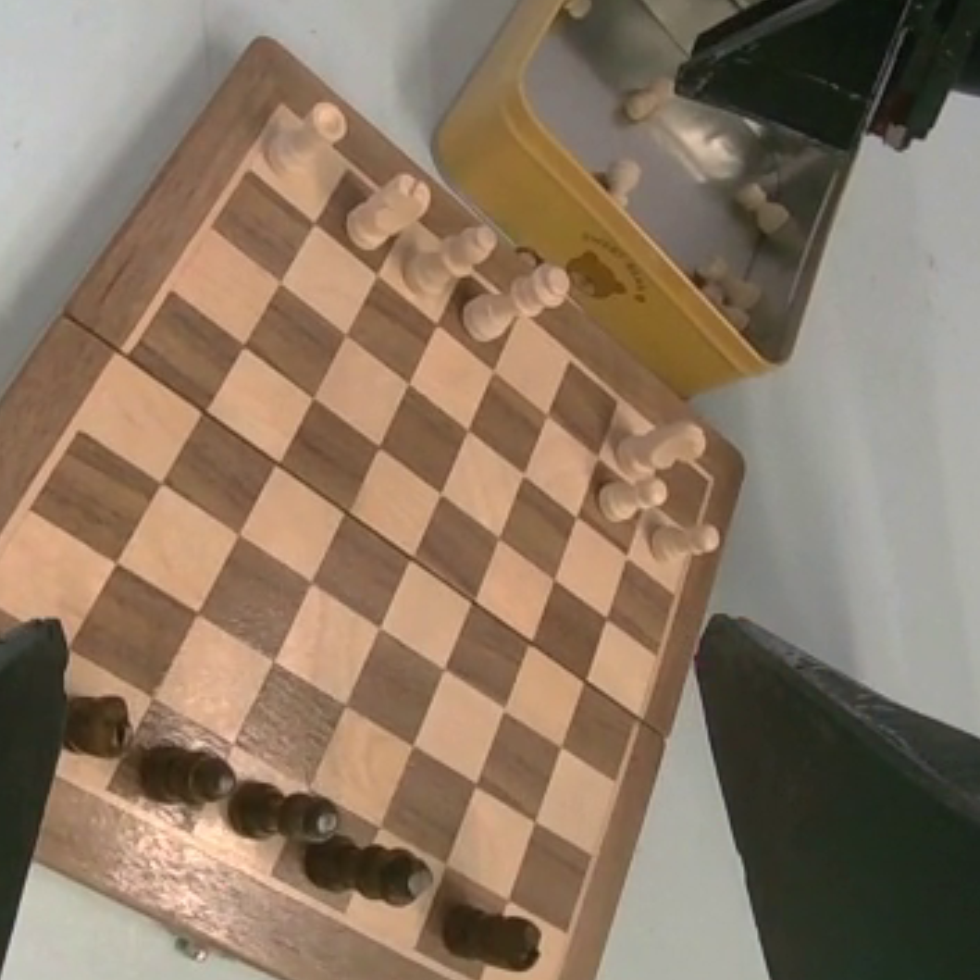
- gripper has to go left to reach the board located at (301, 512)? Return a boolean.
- true
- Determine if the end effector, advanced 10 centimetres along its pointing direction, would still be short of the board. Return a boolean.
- true
